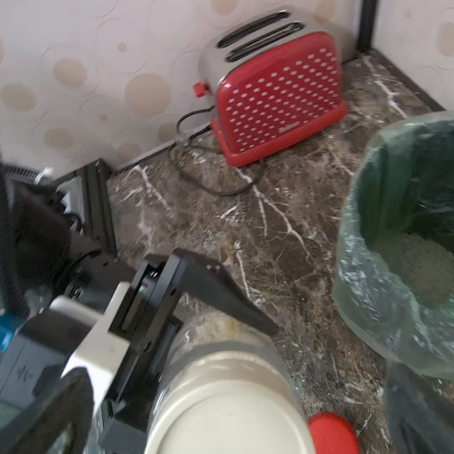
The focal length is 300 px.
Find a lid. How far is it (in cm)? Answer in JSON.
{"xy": [227, 431], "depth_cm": 14.1}
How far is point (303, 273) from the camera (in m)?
0.515
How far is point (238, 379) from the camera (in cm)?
14.0
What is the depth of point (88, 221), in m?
0.666
